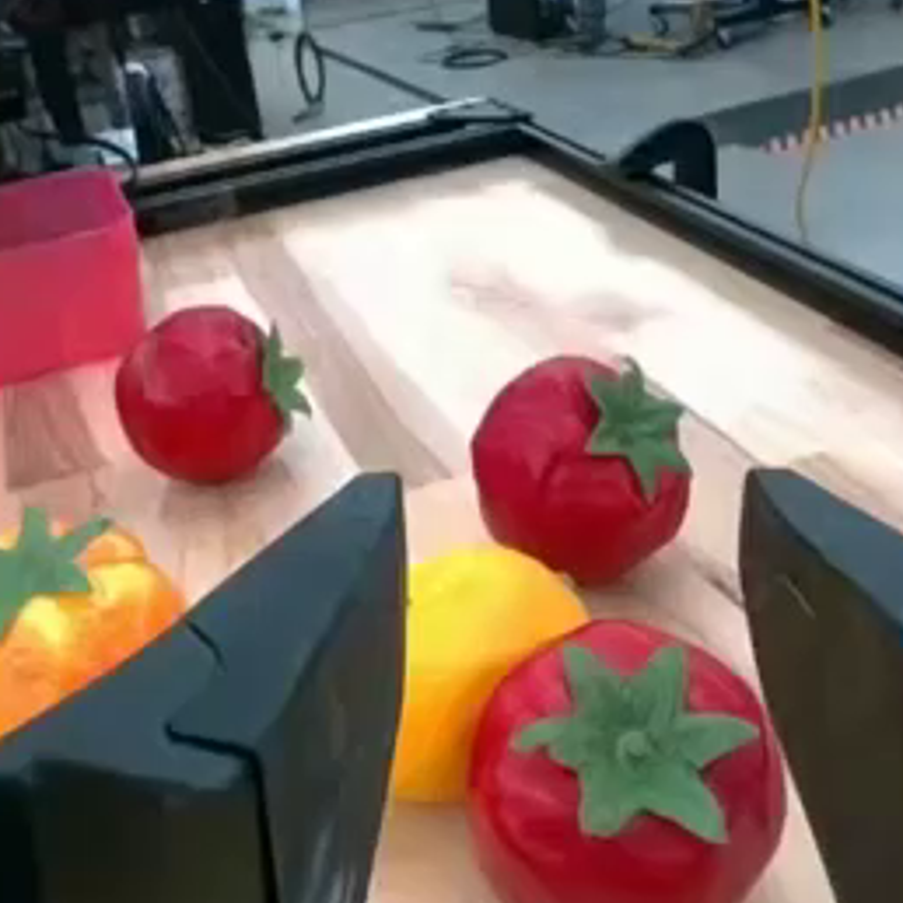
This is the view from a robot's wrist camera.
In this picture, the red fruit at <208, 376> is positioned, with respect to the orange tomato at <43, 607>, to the right.
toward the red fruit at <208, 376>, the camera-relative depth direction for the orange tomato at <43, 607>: farther
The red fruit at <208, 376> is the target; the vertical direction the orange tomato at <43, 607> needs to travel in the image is up.
